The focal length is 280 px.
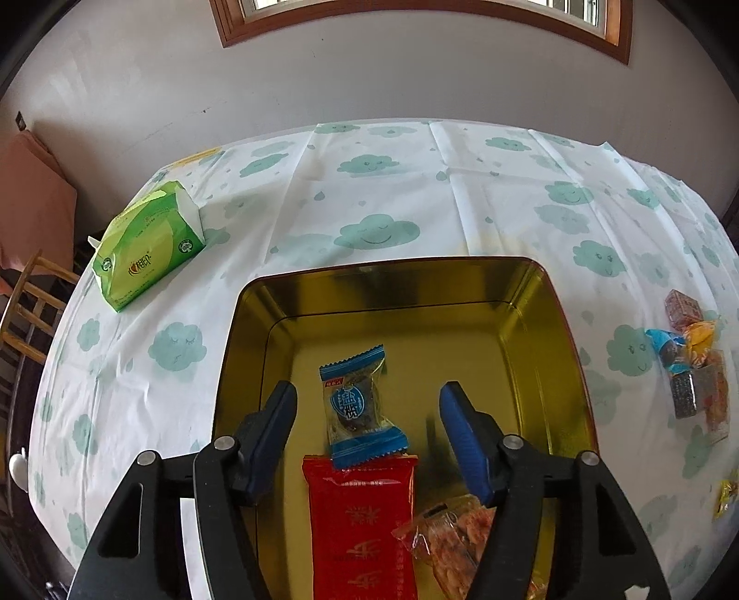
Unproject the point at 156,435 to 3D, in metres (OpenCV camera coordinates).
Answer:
(-0.162, 0.094, 0.159)

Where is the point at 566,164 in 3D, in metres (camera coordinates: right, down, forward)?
(0.271, -0.203, 0.278)

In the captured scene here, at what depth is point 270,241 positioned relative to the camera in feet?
0.790

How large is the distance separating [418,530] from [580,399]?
0.326 ft

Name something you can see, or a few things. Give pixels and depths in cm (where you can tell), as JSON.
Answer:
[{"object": "clear orange snack bag", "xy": [455, 540]}, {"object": "gold tin", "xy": [559, 323], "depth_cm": 12.4}, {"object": "red packet", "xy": [362, 521], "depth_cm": 11.6}, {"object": "blue-wrapped candy", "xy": [358, 408], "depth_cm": 14.1}, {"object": "green tissue pack", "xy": [148, 247], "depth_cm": 21.2}]

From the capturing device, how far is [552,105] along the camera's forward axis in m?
0.693

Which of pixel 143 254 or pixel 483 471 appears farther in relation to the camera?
pixel 143 254

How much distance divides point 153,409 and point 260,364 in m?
0.114

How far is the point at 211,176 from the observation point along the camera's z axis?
34.6 cm

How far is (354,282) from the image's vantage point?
16.2cm

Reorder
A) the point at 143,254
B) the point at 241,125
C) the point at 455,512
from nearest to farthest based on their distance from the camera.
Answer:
1. the point at 455,512
2. the point at 143,254
3. the point at 241,125

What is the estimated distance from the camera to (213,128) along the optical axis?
0.899m

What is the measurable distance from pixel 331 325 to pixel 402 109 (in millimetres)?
1010

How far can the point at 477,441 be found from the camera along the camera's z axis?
7.6cm

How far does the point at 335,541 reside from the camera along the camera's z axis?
110 millimetres

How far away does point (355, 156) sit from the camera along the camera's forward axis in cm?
30.7

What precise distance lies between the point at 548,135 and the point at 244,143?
0.515 m

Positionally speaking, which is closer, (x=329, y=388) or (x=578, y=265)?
(x=329, y=388)
